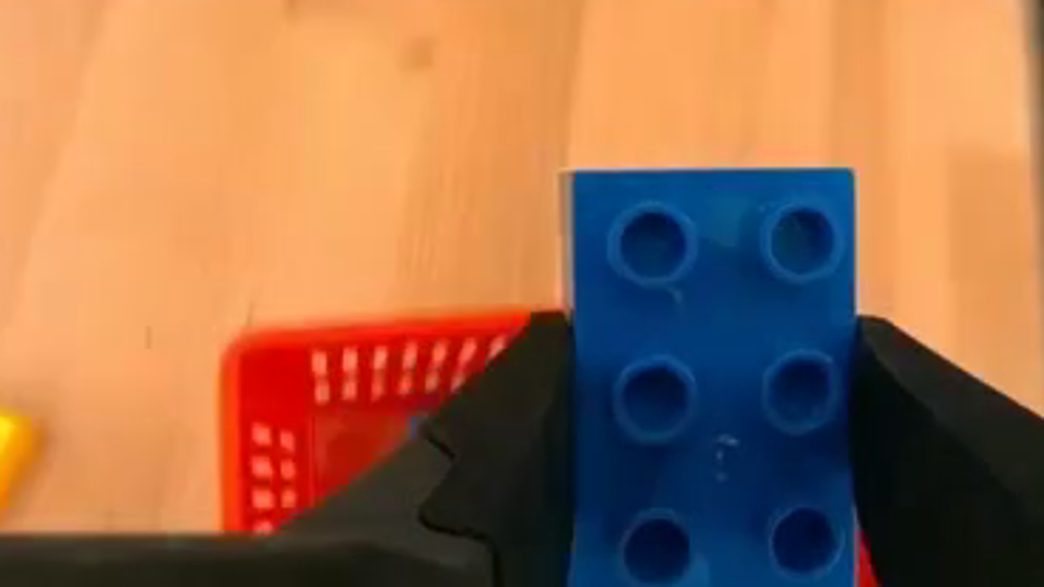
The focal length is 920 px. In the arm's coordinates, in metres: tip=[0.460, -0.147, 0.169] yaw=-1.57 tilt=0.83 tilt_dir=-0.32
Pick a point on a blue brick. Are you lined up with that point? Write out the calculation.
Blue brick: at (713, 440)
Spot straight below the gripper: (715, 369)
Offset right in the image: about -0.004 m
Offset up in the image: about -0.010 m
Image right, in the arm's axes = (cos(yaw), sin(yaw)) = (cos(-1.57), sin(-1.57)) = (0.001, -1.000)
Image up, in the arm's axes = (-sin(yaw), cos(yaw)) = (1.000, 0.001)
Move = offset right * image right + offset up * image up = -0.004 * (0.001, -1.000) + (-0.010) * (1.000, 0.001) = (-0.010, 0.004) m
Target = tip + move = (0.460, -0.147) + (-0.010, 0.004) = (0.450, -0.143) m
Length of the move = sqrt((-0.010)^2 + 0.004^2) = 0.011 m
Lined up (within 0.02 m)? 0.011 < 0.02, so yes
